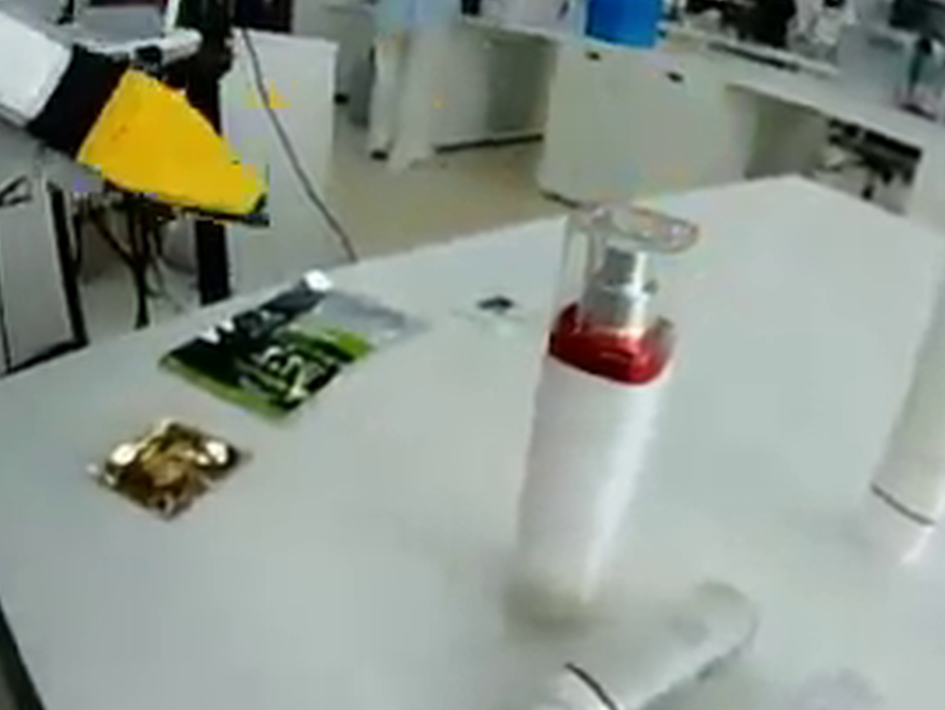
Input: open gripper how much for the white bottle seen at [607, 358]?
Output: approximately 4.0cm
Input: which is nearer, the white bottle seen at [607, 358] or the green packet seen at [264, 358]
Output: the white bottle
